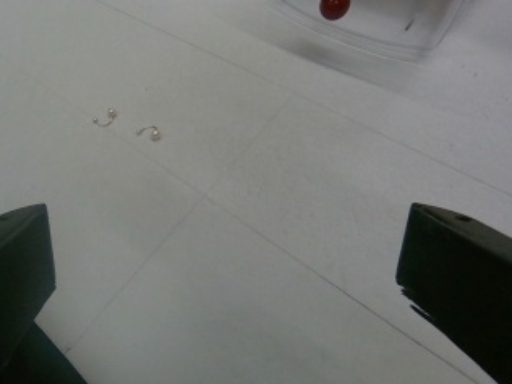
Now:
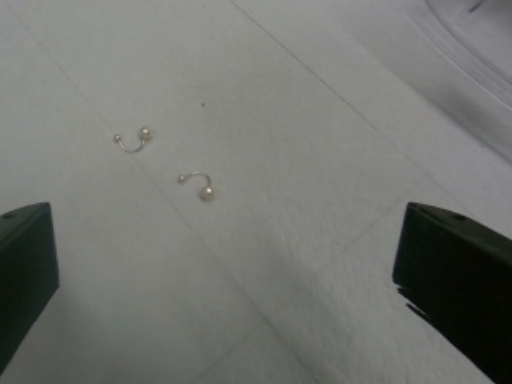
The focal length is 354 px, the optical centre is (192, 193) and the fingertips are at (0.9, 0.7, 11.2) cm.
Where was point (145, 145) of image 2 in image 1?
[113, 119]
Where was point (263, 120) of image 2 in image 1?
[185, 88]
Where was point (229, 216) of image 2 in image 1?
[172, 145]
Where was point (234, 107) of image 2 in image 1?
[165, 85]
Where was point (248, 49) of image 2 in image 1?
[169, 51]
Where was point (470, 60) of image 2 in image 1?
[316, 24]
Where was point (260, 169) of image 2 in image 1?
[187, 115]
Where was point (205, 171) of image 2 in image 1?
[152, 124]
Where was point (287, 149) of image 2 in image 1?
[203, 100]
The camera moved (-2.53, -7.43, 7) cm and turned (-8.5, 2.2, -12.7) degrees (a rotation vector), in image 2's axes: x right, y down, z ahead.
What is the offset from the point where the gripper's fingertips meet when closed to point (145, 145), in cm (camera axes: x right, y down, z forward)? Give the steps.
Match in image 1: (113, 119)
Lens distortion: small
With the camera's turn undone = (113, 119) rotated by (8.5, -2.2, 12.7) degrees = (120, 43)
Parallax in y = 43 - 145 = -102 px
Pixels from centre = 43 - 193 = -150 px
Depth = (focal length * move down - pixels from centre * move ahead) / parallax = (354 * (-7.43) - (-150) * 7) / (-102) = (-2630.22 - (-1050)) / (-102) = -1580.22 / (-102) = 15.5 cm
Right of the camera = (x - centre x) * depth / focal length = (145 - 192) * 15.5 / 354 = -2.1 cm
Down from the camera = (y - centre y) * depth / focal length = (145 - 193) * 15.5 / 354 = -2.1 cm
Offset = (right, down, depth) - fingertips = (-2.1, -2.1, 15.5) - (0.9, 0.7, 11.2) = (-3.0, -2.8, 4.3) cm
Would the fingertips close on that exact spot? no
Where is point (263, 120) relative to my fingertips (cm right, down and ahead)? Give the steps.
Match in image 1: (185, 88)
Lens distortion: small
With the camera's turn undone = (185, 88) rotated by (8.5, -2.2, 12.7) degrees = (201, 28)
Parallax in y = 28 - 120 = -92 px
Pixels from centre = 28 - 193 = -165 px
Depth = (focal length * move down - pixels from centre * move ahead) / parallax = (354 * (-7.43) - (-165) * 7) / (-92) = (-2630.22 - (-1155)) / (-92) = -1475.22 / (-92) = 16.0 cm
Right of the camera = (x - centre x) * depth / focal length = (263 - 192) * 16.0 / 354 = 3.2 cm
Down from the camera = (y - centre y) * depth / focal length = (120 - 193) * 16.0 / 354 = -3.3 cm
Offset = (right, down, depth) - fingertips = (3.2, -3.3, 16.0) - (0.9, 0.7, 11.2) = (2.3, -4.0, 4.8) cm
Would the fingertips close on that exact spot? no
